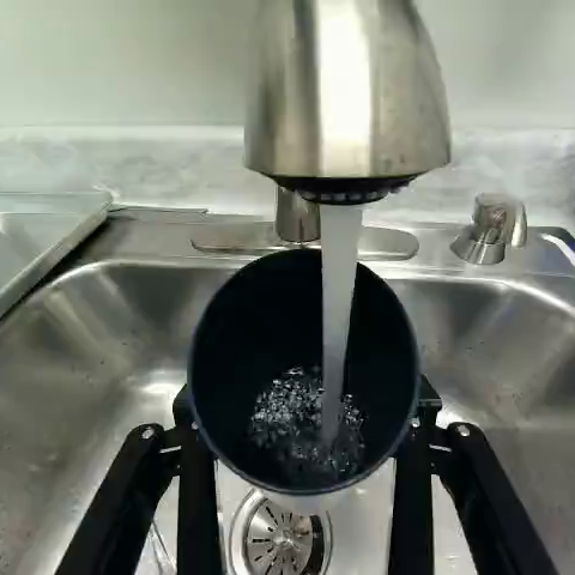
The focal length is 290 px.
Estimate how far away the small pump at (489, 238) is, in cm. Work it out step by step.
Actual size ≈ 6.9 cm
Opposite edges: (477, 264), (512, 196)
Size in pixels = sqrt((512 - 477)^2 + (264 - 196)^2) = 76 px
Depth = focal length * actual size / size in pixels = 290 * 6.9 / 76 = 26.3 cm
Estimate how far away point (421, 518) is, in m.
0.088
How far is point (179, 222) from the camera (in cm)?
37.4
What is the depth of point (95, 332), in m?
0.343
